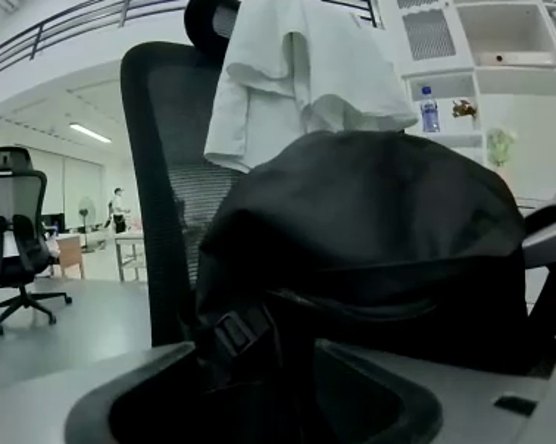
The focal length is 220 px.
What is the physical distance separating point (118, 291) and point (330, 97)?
221.1 centimetres

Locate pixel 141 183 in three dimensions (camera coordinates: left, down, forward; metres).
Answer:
(0.143, -0.044, 0.210)

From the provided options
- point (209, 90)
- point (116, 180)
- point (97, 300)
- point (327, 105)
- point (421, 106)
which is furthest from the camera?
point (116, 180)

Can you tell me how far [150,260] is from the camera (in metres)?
0.191

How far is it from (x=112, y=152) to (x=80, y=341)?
548.8cm

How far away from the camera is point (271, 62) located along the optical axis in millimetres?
244

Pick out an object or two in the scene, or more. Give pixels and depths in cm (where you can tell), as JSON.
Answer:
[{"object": "black buckled strap", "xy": [240, 335]}, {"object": "black chair", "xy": [152, 180], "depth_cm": 21.9}]

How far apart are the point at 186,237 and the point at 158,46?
30.5cm

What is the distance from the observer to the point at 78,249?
80.87 inches

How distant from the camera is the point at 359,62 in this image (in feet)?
0.840

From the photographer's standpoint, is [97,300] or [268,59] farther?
[97,300]

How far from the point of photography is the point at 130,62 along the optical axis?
0.241 metres

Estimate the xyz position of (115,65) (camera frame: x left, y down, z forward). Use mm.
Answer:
(1747, -1794, 1821)

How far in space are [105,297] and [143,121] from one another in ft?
6.346

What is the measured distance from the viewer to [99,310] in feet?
3.990

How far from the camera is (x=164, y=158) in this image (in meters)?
0.237

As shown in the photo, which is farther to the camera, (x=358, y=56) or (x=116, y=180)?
(x=116, y=180)

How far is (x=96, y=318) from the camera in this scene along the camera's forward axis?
3.597 ft
